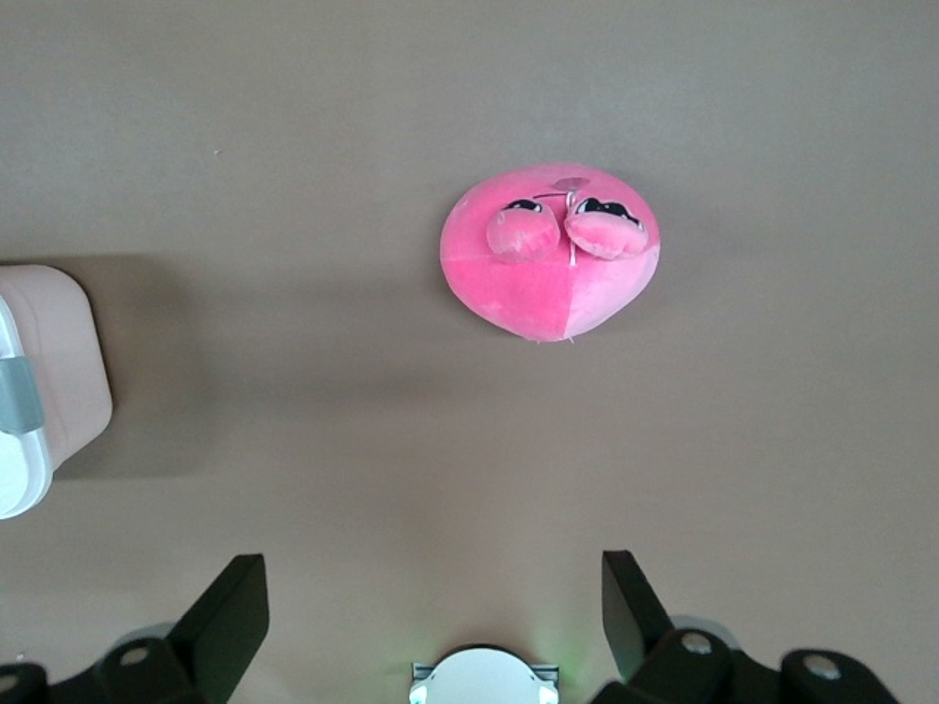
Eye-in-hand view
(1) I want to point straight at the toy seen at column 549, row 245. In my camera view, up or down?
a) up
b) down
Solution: a) up
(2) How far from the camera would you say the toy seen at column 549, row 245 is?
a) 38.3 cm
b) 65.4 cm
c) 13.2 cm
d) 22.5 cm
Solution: a) 38.3 cm
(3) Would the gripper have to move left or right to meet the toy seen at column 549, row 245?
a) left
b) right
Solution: b) right
